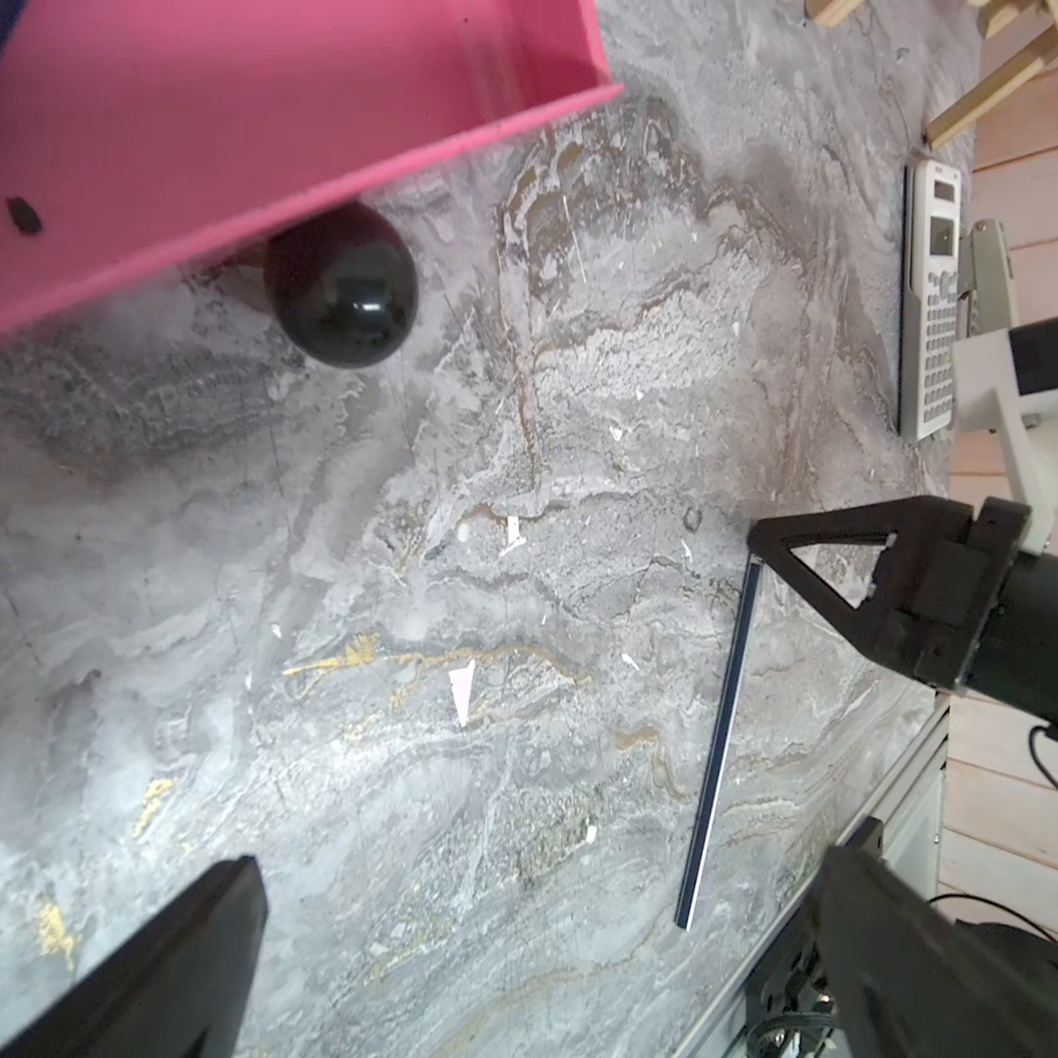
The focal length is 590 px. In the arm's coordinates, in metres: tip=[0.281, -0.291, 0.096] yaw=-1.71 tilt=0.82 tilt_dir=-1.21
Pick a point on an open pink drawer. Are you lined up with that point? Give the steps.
Open pink drawer: at (257, 92)
Spot straight below the gripper: (324, 724)
Offset right in the picture ≈ -0.014 m
Offset up in the picture ≈ 0.132 m
Picture right, in the arm's axes = (cos(yaw), sin(yaw)) = (cos(-1.71), sin(-1.71)) = (-0.139, -0.990)
Picture up, in the arm's axes = (-sin(yaw), cos(yaw)) = (0.990, -0.139)
Move = offset right × picture right + offset up × picture up = -0.014 × (-0.139, -0.990) + 0.132 × (0.990, -0.139) = (0.133, -0.004) m
Goal = tip + move = (0.281, -0.291) + (0.133, -0.004) = (0.414, -0.295) m
Distance to move = √(0.133² + (-0.004)²) = 0.133 m
Lined up (within 0.02 m)? 0.133 ≥ 0.02, so no
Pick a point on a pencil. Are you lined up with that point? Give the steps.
Pencil: at (719, 742)
Spot straight below the gripper: (324, 724)
Offset right in the picture ≈ 0.196 m
Offset up in the picture ≈ -0.064 m
Picture right, in the arm's axes = (cos(yaw), sin(yaw)) = (cos(-1.71), sin(-1.71)) = (-0.139, -0.990)
Picture up, in the arm's axes = (-sin(yaw), cos(yaw)) = (0.990, -0.139)
Move = offset right × picture right + offset up × picture up = 0.196 × (-0.139, -0.990) + (-0.064) × (0.990, -0.139) = (-0.091, -0.185) m
Goal = tip + move = (0.281, -0.291) + (-0.091, -0.185) = (0.190, -0.476) m
Distance to move = √((-0.091)² + (-0.185)²) = 0.206 m
Lined up (within 0.02 m)? 0.206 ≥ 0.02, so no
